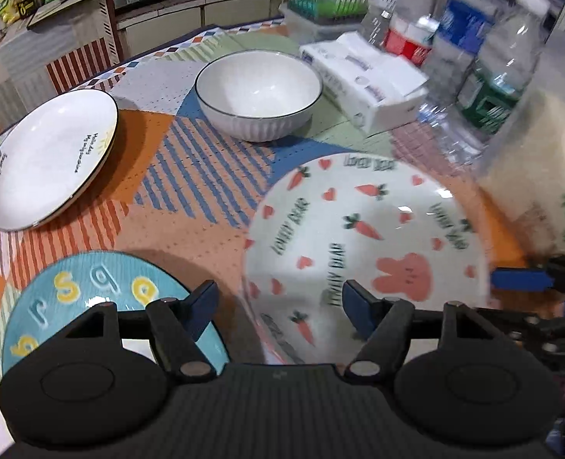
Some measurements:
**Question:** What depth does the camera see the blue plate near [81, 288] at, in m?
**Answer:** I'd estimate 0.181 m.

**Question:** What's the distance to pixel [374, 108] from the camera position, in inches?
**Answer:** The camera is 10.4 in from pixel [374, 108].

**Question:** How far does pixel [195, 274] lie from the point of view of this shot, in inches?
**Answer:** 8.7 in from the camera.

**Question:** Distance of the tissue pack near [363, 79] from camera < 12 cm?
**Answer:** No.

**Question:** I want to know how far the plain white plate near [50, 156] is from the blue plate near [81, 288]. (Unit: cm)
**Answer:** I get 19.9 cm.

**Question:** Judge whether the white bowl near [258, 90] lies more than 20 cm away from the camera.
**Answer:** Yes.

